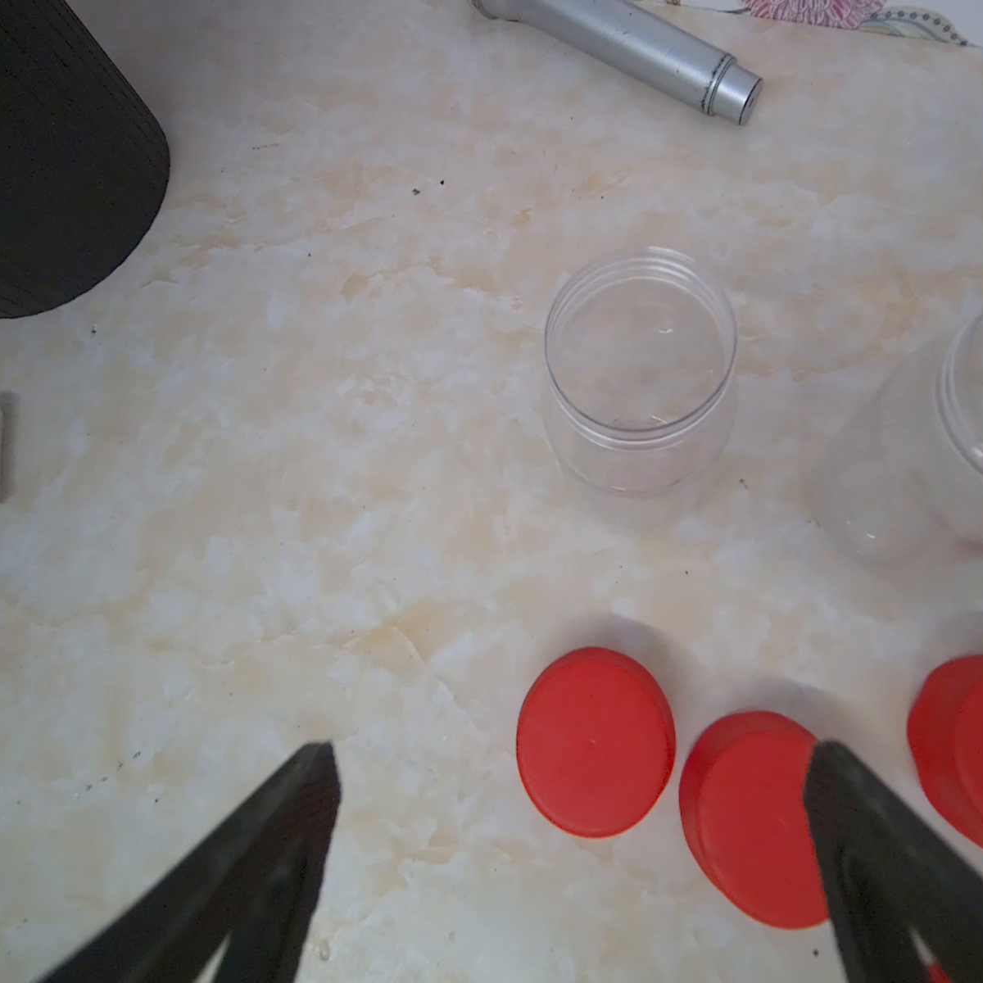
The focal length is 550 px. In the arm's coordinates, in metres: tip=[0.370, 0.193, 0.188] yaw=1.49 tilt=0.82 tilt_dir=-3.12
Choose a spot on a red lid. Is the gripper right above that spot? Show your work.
Red lid: pixel (596, 725)
Going straight down, the gripper lands at: (608, 730)
Offset right in the image ≈ -0.005 m
Offset up in the image ≈ 0.002 m
Image right, in the arm's axes = (cos(yaw), sin(yaw)) = (cos(1.49), sin(1.49)) = (0.081, 0.997)
Image up, in the arm's axes = (-sin(yaw), cos(yaw)) = (-0.997, 0.081)
Move = offset right × image right + offset up × image up = -0.005 × (0.081, 0.997) + 0.002 × (-0.997, 0.081) = (-0.002, -0.005) m
Target = tip + move = (0.370, 0.193) + (-0.002, -0.005) = (0.368, 0.188) m
Distance to move = √((-0.002)² + (-0.005)²) = 0.005 m
Lined up (within 0.02 m)? 0.005 < 0.02, so yes
